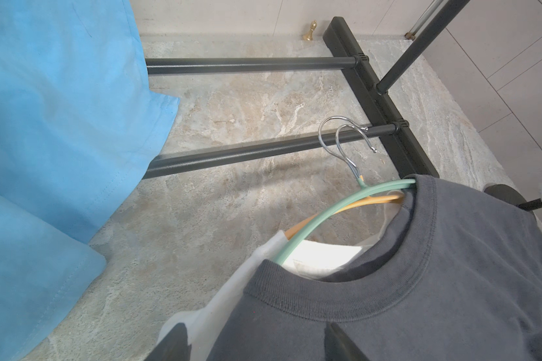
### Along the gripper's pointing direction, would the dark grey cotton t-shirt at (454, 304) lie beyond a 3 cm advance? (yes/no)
Yes.

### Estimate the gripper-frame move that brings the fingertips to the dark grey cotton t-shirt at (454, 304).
Right by 15.9 cm; down by 5.9 cm; forward by 6.1 cm.

